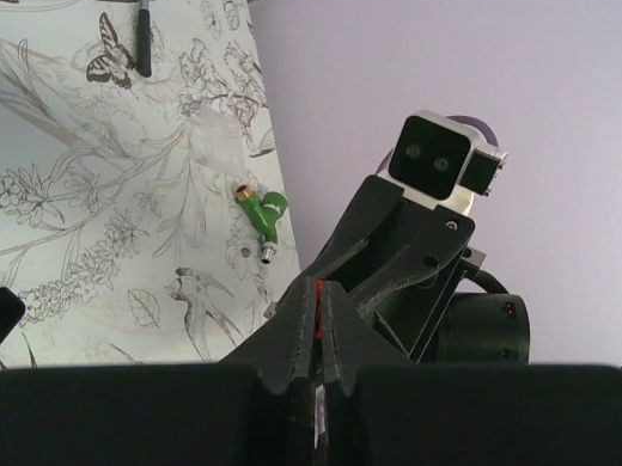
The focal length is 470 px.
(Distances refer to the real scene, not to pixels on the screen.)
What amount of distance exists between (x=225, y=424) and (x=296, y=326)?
0.067 metres

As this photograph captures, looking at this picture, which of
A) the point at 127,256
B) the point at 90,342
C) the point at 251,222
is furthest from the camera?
the point at 251,222

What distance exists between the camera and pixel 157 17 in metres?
0.563

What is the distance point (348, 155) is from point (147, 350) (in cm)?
49.7

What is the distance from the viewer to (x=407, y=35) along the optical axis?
0.786 meters

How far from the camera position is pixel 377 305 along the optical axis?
181 millimetres

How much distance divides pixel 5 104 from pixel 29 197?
0.073 metres

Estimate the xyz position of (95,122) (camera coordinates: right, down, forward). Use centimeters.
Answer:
(-20.0, -10.3, 43.8)

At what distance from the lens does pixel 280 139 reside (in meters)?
0.840

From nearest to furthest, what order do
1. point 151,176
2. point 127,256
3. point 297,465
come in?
1. point 297,465
2. point 127,256
3. point 151,176

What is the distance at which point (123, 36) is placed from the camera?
1.643ft

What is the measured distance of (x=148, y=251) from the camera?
0.469 meters

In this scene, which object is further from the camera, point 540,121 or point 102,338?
point 540,121

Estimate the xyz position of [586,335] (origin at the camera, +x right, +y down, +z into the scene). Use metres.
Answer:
(0.440, 0.163, 0.729)

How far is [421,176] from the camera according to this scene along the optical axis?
10.83 inches

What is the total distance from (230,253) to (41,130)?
0.891 feet

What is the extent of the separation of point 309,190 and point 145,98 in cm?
36.9

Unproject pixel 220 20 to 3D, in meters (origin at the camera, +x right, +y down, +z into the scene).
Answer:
(-0.138, -0.325, 0.717)

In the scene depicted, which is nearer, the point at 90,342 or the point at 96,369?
the point at 96,369

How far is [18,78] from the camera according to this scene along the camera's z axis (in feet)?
1.224

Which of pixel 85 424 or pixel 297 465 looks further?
pixel 297 465

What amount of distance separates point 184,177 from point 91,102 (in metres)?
0.136

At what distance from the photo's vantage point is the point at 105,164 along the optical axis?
0.439 meters
